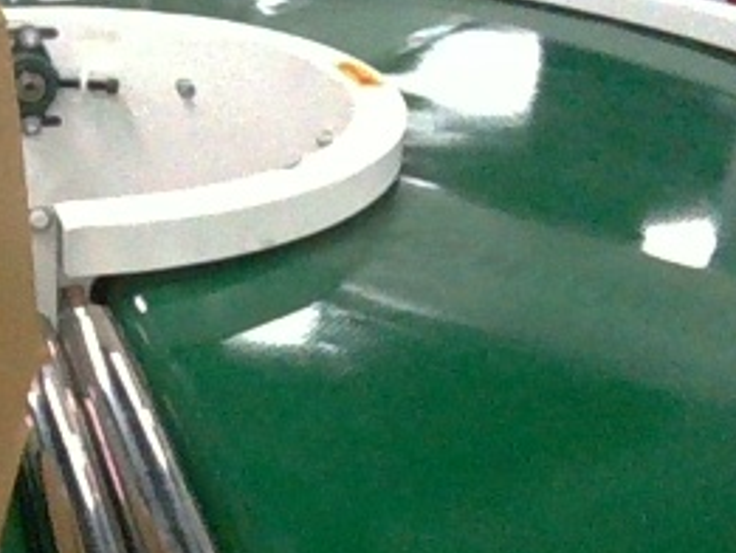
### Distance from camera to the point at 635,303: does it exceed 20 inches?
Yes.

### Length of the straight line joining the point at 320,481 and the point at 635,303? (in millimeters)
Estimated: 295 millimeters.

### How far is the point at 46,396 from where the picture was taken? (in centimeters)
56.3 centimeters, roughly.

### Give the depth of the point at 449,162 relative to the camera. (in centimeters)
93.2 centimeters.

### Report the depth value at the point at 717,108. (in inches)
The point at 717,108 sits about 44.3 inches away.

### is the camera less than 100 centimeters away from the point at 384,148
Yes.

